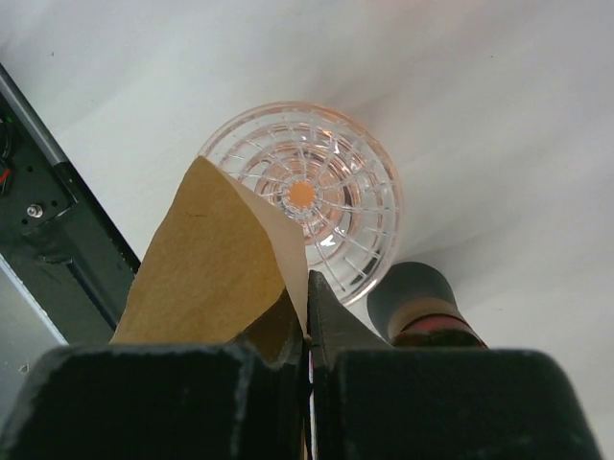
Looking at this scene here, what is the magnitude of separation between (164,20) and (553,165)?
399mm

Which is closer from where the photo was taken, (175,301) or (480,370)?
(480,370)

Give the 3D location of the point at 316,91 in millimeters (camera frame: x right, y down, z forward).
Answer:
(4, -134, 357)

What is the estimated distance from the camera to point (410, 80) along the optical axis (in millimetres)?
352

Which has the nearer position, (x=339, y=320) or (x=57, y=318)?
(x=339, y=320)

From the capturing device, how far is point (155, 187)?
15.15 inches

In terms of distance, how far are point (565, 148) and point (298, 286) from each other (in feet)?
1.20

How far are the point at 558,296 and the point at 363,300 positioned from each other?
8.31 inches

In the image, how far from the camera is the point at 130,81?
0.36 metres

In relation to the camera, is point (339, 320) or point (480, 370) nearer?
point (480, 370)

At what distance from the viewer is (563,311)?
405 mm

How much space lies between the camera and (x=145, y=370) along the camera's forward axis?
0.03 metres

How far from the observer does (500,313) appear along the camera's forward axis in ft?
1.34

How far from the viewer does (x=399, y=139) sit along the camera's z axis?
0.37 m

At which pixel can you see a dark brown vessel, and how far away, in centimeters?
[422, 305], 31.9 centimeters

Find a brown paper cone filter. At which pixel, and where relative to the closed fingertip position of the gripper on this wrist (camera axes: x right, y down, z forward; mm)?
(206, 264), offset (-30, -7, -37)

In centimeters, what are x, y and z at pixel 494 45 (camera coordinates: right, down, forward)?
(16.9, -17.3, 34.2)

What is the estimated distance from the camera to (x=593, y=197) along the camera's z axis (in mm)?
373

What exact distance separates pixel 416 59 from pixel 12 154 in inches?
15.99
